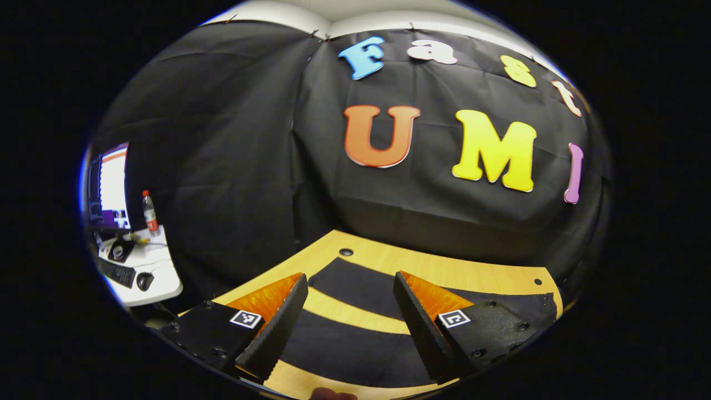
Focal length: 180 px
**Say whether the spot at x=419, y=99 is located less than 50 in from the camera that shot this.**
Yes

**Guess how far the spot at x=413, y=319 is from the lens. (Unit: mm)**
83 mm

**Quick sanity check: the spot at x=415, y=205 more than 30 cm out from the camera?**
Yes

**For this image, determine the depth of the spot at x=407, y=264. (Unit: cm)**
52.5 cm

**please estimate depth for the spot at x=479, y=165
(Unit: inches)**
20.2 in

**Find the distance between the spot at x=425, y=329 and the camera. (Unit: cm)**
6.5 cm

